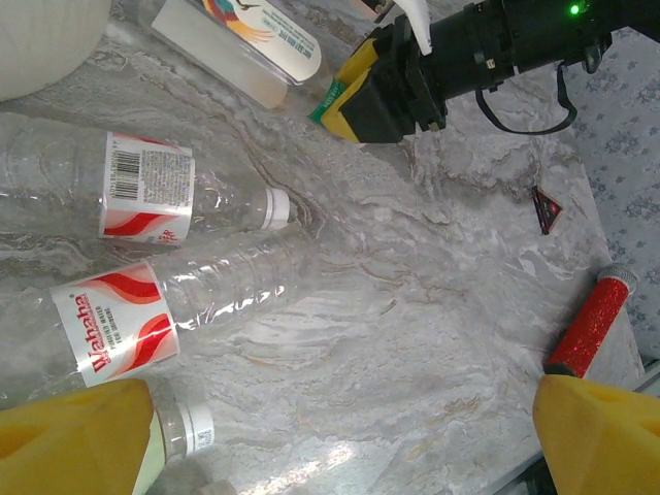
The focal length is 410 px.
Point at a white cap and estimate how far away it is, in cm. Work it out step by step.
Location: (278, 205)
Endpoints: (274, 229), (279, 189)
Span in the image = sqrt((279 - 274)^2 + (229 - 189)^2) = 40 px
Actual span ≈ 2.9 cm
Distance = focal length * actual span / span in the image = 410 * 2.9 / 40 = 29.7 cm
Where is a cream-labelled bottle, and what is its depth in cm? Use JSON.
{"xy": [243, 41], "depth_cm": 28.9}
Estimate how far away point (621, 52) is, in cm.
66.5
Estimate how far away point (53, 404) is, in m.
0.08
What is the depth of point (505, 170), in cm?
53.4
